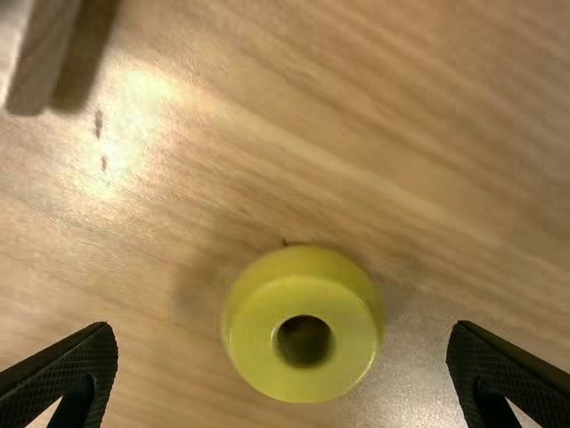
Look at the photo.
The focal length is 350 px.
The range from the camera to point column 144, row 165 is 11 cm.
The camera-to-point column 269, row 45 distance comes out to 10 cm.
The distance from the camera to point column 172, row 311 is 12 cm.
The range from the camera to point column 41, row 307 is 12 cm.
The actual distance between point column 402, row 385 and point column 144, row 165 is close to 12 cm.
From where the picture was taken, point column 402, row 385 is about 13 cm away.
